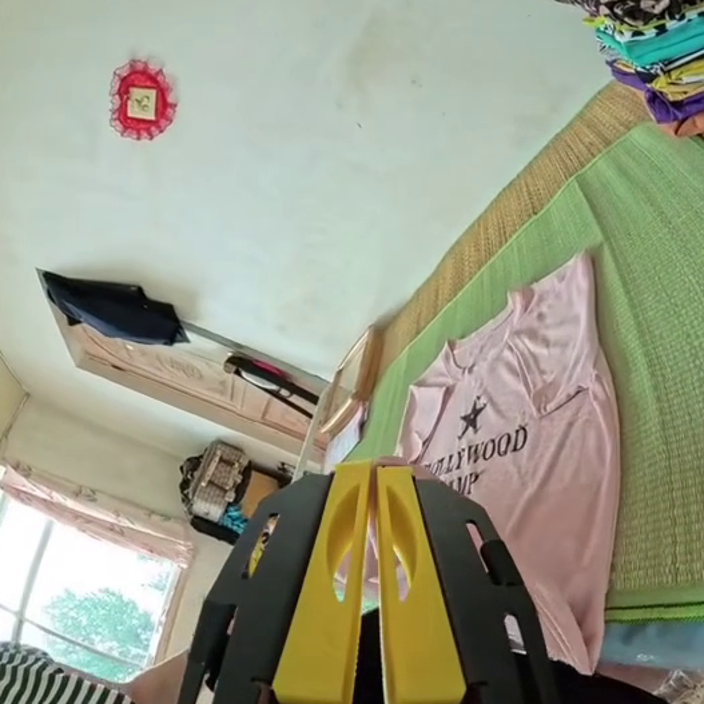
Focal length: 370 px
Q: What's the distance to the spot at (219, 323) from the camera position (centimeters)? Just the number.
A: 161.1
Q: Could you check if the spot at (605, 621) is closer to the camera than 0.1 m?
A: no
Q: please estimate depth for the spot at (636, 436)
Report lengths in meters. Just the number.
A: 0.272
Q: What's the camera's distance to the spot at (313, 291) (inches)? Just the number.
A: 53.9
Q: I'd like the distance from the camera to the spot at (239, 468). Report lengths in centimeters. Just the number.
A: 248.6
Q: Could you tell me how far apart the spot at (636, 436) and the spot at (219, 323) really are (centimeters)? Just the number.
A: 158.4
